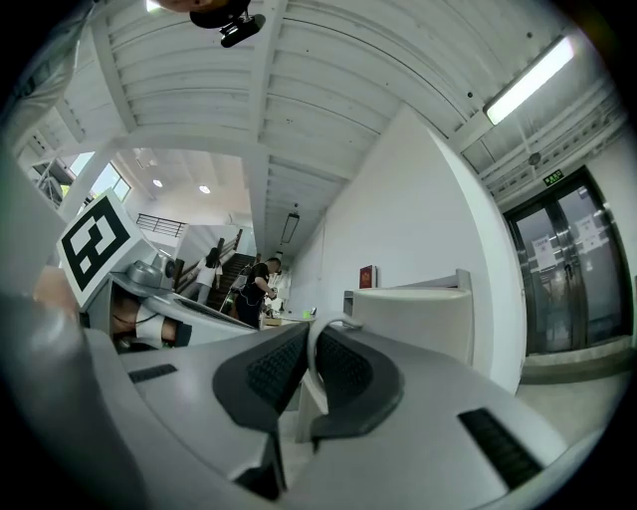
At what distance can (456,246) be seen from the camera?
0.532 meters

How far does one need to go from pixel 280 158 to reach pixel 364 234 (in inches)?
59.07

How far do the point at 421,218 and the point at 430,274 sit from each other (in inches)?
12.83

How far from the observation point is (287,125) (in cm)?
132.4

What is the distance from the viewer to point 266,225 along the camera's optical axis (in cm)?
346.5

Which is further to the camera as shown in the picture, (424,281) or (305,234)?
(305,234)

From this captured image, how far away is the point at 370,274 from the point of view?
1.027m

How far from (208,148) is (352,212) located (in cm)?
190.3

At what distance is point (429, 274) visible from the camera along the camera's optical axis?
0.646 metres

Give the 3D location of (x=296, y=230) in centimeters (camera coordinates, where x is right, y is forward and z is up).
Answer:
(-50.7, 354.8, 51.9)

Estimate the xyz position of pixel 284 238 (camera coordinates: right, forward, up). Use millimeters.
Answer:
(-756, 3369, 312)

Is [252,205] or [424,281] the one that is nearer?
[424,281]

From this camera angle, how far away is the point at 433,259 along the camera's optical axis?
641mm

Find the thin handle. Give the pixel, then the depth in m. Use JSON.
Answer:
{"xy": [313, 348], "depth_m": 0.099}

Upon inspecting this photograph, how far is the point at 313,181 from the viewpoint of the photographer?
215.1cm

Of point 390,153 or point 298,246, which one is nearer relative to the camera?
point 390,153

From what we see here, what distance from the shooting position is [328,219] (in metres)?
2.494

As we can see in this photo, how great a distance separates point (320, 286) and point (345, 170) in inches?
64.22
